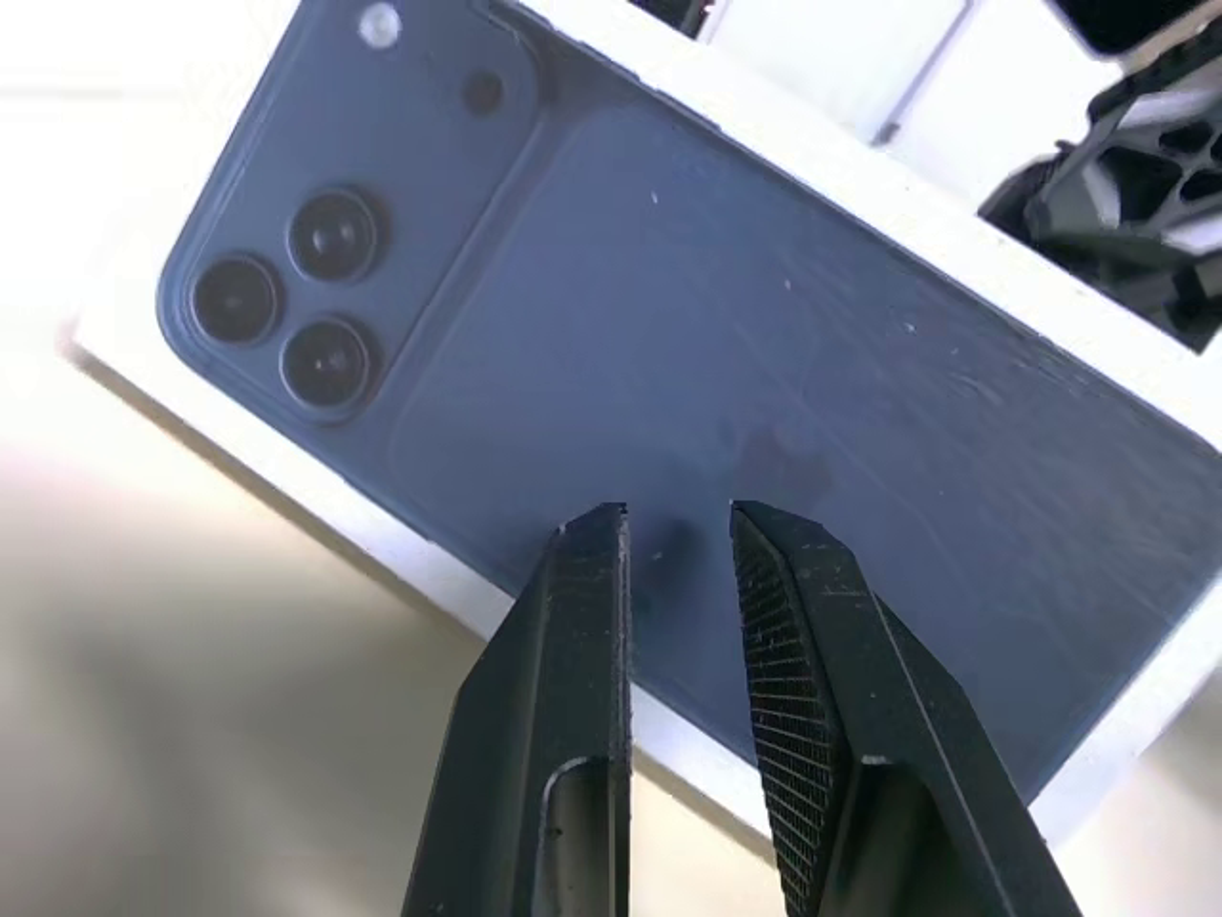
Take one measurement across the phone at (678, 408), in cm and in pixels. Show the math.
Actual size ≈ 15.9 cm
Opposite edges: (238, 124), (1117, 692)
Size in the image = √((1117 − 238)² + (692 − 124)²) = 1047 px
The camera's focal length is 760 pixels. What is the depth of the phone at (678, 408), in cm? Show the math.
Depth = focal length × actual size / size in the image = 760 × 15.9 / 1047 = 11.5 cm
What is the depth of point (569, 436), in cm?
11.3
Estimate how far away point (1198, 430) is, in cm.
9.9
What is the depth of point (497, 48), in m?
0.116
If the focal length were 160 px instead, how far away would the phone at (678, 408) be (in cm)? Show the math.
Depth = focal length × actual size / size in the image = 160 × 15.9 / 1047 = 2.4 cm
